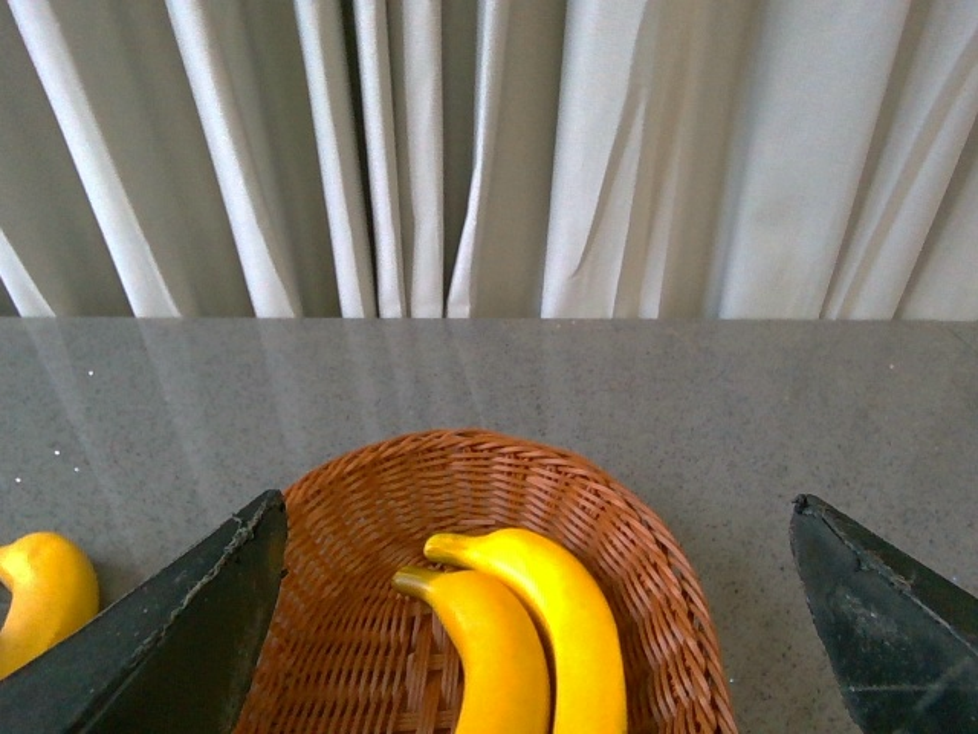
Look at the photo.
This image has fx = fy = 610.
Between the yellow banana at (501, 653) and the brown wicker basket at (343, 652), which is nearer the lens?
the yellow banana
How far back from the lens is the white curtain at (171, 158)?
23.2 inches
